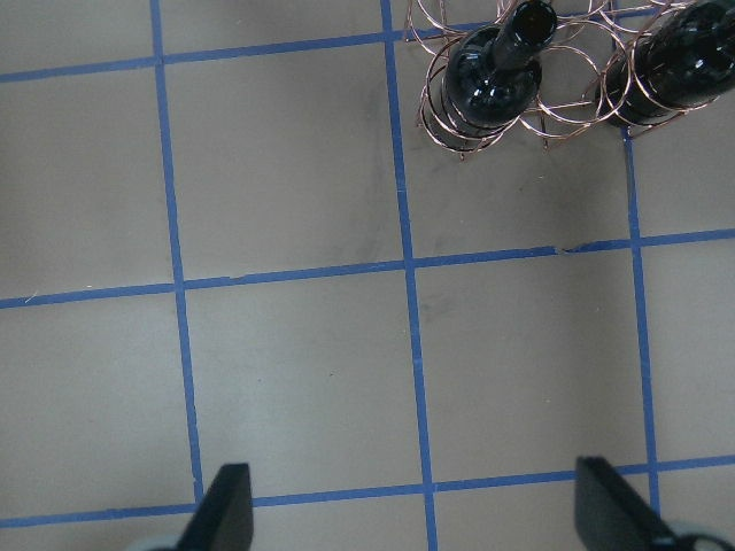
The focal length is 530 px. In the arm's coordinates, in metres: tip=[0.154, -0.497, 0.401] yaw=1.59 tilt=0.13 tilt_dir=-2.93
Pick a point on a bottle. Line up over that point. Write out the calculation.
Bottle: pixel (490, 85)
Going straight down, the gripper lands at: (392, 342)
Gap right in the picture ≈ 0.071 m
Gap up in the picture ≈ 0.199 m
Picture right, in the arm's axes = (cos(yaw), sin(yaw)) = (cos(1.59), sin(1.59)) = (-0.019, 1.000)
Picture up, in the arm's axes = (-sin(yaw), cos(yaw)) = (-1.000, -0.019)
Move = gap right × picture right + gap up × picture up = 0.071 × (-0.019, 1.000) + 0.199 × (-1.000, -0.019) = (-0.200, 0.067) m
Target = tip + move = (0.154, -0.497) + (-0.200, 0.067) = (-0.046, -0.430) m
Distance to move = √((-0.200)² + 0.067²) = 0.211 m
Lined up already (within 0.02 m)? 0.211 ≥ 0.02, so no
